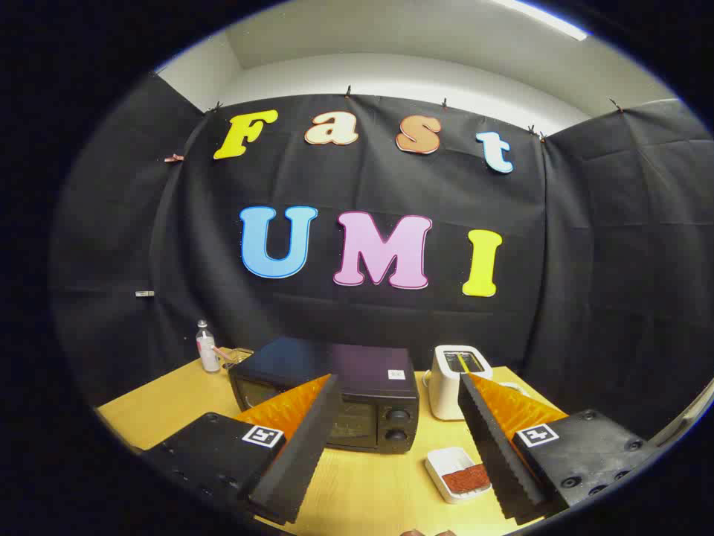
The actual distance between point (533,307) and the toaster oven @ (358,371) is close to 93.7cm.
The actual distance between the white toaster @ (453,380) and point (538,122) is close to 163.2cm.
The actual distance between point (194,298) and point (442,150) is close to 129.4cm.
